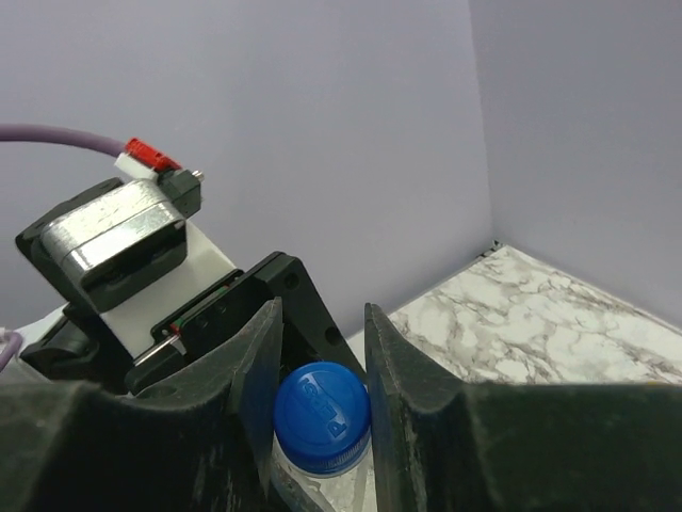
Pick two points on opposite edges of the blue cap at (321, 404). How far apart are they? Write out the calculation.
Actual span ~ 3.2 cm
Opposite edges: (321, 361), (321, 476)
Apparent span = 476 - 361 = 115 px
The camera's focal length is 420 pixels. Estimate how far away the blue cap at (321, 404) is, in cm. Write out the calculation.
Distance from the camera = focal length * actual span / apparent span = 420 * 3.2 / 115 = 11.7 cm
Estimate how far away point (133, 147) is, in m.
0.17
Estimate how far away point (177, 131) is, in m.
0.60
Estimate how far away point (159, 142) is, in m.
0.60
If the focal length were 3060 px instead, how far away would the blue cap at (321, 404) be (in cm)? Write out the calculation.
Distance from the camera = focal length * actual span / apparent span = 3060 * 3.2 / 115 = 85.1 cm
